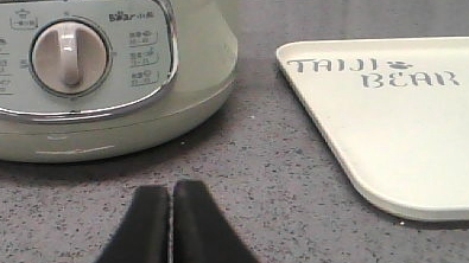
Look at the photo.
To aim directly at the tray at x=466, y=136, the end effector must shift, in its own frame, down.
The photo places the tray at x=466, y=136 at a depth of 39.6 cm.
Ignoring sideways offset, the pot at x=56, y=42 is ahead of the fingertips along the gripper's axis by 19.3 cm.
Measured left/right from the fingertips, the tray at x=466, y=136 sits 20.5 cm to the right.
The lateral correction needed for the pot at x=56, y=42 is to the left.
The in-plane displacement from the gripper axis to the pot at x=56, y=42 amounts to 5.5 cm to the left and 2.5 cm down.
